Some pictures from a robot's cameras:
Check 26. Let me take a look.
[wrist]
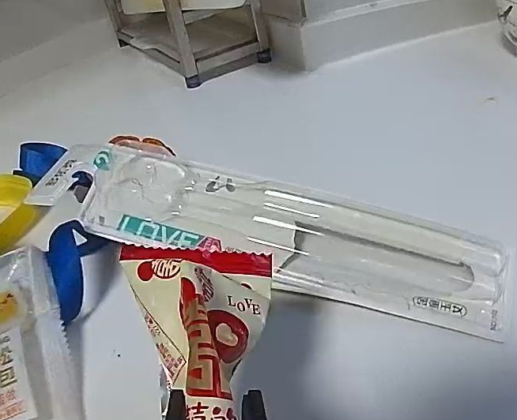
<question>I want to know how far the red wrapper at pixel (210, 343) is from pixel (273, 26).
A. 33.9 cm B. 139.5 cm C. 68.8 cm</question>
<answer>A</answer>
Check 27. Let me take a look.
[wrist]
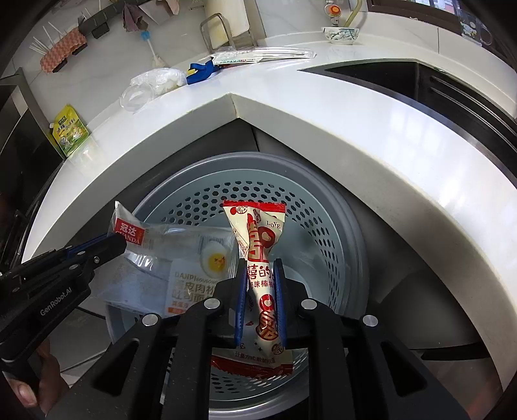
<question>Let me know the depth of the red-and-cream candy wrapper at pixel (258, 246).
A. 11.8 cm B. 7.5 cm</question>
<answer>A</answer>
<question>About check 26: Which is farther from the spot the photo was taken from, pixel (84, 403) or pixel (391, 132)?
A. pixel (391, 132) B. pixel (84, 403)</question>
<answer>A</answer>
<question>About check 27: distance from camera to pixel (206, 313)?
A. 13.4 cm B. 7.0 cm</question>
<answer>B</answer>
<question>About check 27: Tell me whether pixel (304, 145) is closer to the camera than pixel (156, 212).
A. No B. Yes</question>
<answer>B</answer>
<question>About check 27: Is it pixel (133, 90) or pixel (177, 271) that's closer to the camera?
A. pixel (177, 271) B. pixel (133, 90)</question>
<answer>A</answer>
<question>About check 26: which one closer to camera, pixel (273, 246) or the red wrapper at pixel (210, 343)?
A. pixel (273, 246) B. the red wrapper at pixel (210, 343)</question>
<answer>B</answer>
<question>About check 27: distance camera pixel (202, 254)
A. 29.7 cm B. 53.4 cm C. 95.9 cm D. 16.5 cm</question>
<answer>D</answer>
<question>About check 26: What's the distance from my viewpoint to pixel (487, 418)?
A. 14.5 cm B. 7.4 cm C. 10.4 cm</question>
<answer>A</answer>
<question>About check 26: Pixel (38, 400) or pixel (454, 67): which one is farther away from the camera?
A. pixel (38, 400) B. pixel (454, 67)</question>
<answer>B</answer>
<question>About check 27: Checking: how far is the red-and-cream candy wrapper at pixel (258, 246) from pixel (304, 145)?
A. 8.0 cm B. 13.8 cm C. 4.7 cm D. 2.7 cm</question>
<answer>A</answer>
